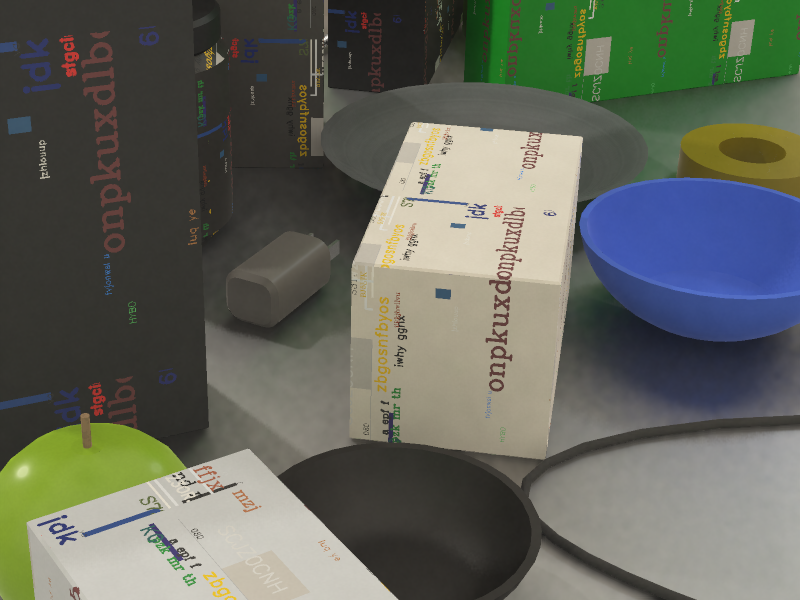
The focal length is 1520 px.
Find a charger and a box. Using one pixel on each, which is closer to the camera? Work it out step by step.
Charger: pixel (279, 278), depth ≈ 59.7 cm
Box: pixel (465, 291), depth ≈ 50.2 cm
Compare the depths: 50.2 < 59.7
Closer to the camera: box
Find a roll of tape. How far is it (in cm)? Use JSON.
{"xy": [740, 150], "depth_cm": 74.7}
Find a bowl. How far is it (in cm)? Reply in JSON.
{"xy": [699, 255], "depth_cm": 65.4}
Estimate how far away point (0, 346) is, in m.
0.491
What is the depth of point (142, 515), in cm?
37.2
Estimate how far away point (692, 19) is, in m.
0.832
